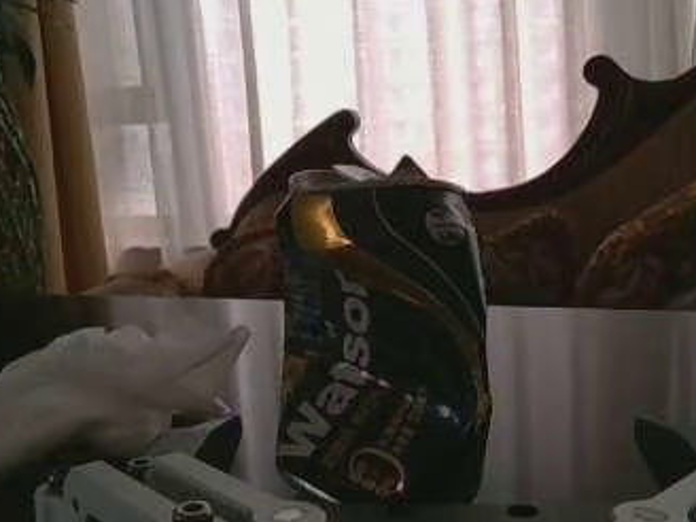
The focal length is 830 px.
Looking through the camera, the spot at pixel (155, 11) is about 256 centimeters away.
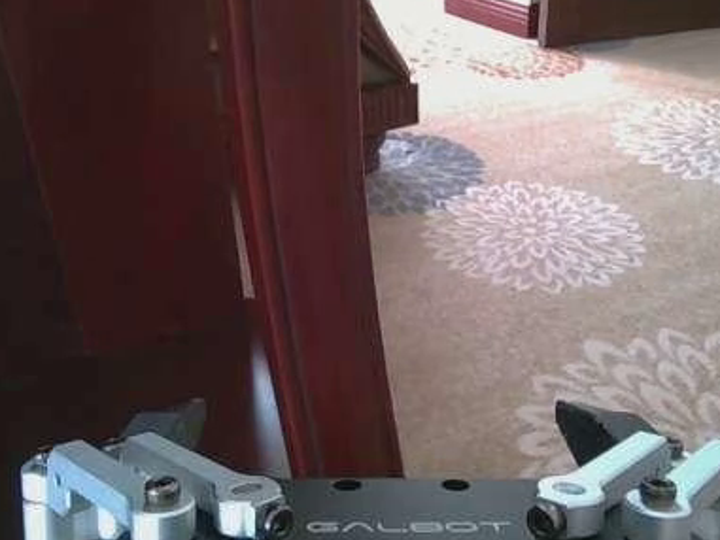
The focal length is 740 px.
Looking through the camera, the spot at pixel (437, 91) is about 169 centimeters away.
